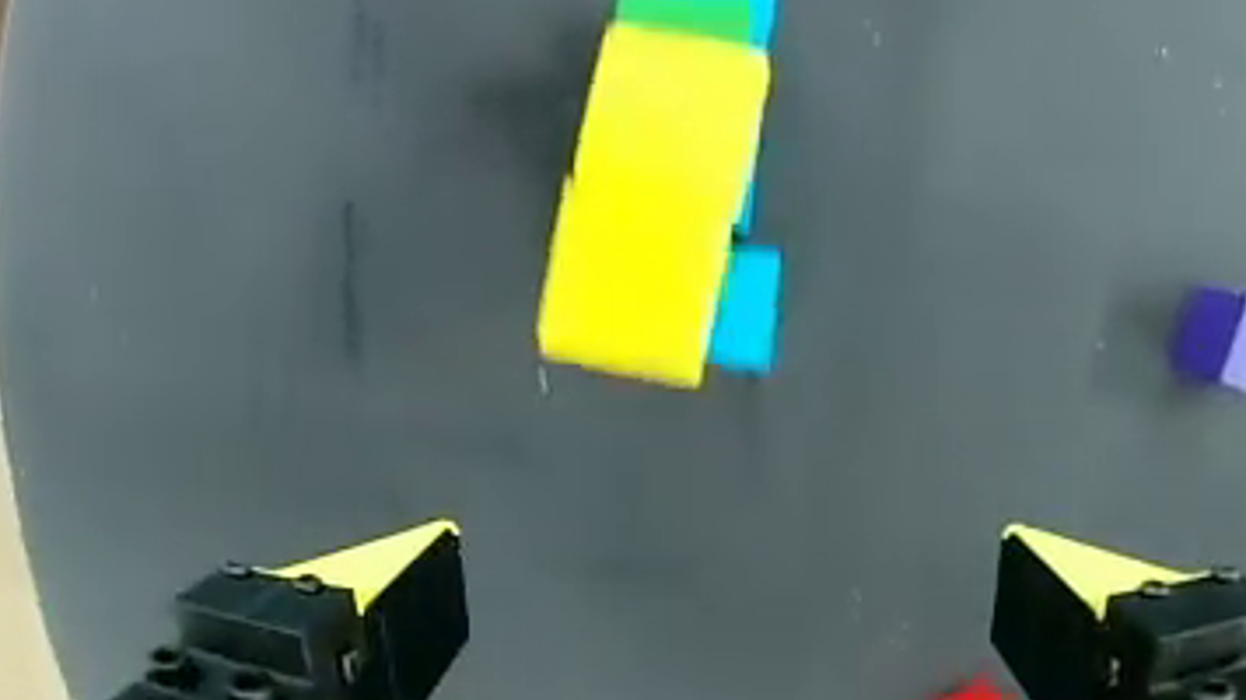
Relative to the yellow cube at (635, 271), which way is the purple cube at (1233, 341) in the photo: right or left?
Answer:
right
If someone dragged the purple cube at (1233, 341) to the yellow cube at (635, 271), would that drag bring the object closer to the camera or farther from it?
Answer:
closer
In this image, would the purple cube at (1233, 341) be right or left of the blue cube at (743, 341)?
Answer:
right
When the yellow cube at (635, 271) is moved over to the blue cube at (743, 341), does it end up farther from the camera or closer to it?
Answer:
farther
Considering the gripper fingers open to 0.075 meters, is the yellow cube at (635, 271) too wide to fit between them? Return a boolean.
Answer:
false
